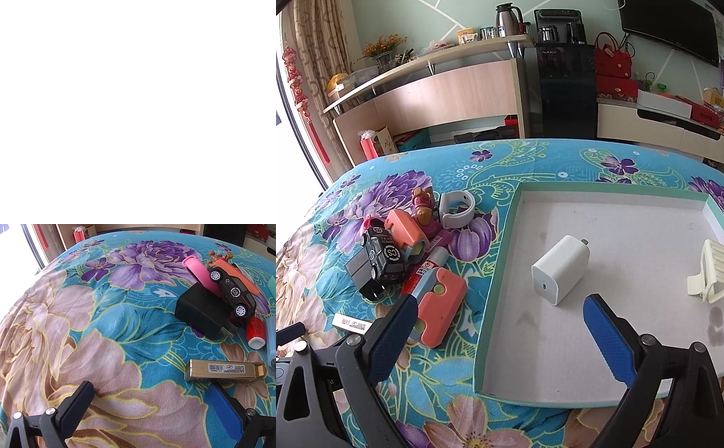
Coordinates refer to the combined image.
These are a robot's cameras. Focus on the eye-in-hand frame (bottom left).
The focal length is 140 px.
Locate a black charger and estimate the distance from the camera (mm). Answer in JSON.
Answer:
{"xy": [203, 312], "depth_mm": 115}

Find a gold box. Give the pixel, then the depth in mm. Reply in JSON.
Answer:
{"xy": [223, 370], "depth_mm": 91}

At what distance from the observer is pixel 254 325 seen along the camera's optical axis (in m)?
0.113

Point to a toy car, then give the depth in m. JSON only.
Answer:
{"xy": [232, 289], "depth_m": 0.106}

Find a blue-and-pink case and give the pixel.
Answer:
(275,345)

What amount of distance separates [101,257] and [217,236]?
1158 millimetres

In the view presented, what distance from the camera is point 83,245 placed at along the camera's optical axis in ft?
1.102

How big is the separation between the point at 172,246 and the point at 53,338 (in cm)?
29.8

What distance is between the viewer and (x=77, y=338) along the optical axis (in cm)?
14.7

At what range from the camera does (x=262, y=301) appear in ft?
0.505

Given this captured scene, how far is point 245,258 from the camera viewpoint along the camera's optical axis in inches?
8.67

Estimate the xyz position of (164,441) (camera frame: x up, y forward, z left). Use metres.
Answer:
(-0.083, 0.084, -0.019)

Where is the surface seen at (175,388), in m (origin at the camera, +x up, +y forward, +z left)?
(-0.044, 0.106, -0.031)

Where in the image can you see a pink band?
(200, 274)

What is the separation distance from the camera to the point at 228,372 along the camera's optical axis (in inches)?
3.54

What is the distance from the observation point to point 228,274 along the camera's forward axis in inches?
4.24

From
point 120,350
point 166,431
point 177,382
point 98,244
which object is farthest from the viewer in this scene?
point 98,244

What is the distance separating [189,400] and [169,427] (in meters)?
0.028

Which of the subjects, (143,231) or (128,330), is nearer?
(128,330)

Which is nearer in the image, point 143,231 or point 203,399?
point 203,399

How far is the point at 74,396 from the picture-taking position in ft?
0.282

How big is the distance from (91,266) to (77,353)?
0.180 metres

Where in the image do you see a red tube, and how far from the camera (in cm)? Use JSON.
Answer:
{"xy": [255, 329], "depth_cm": 10.9}
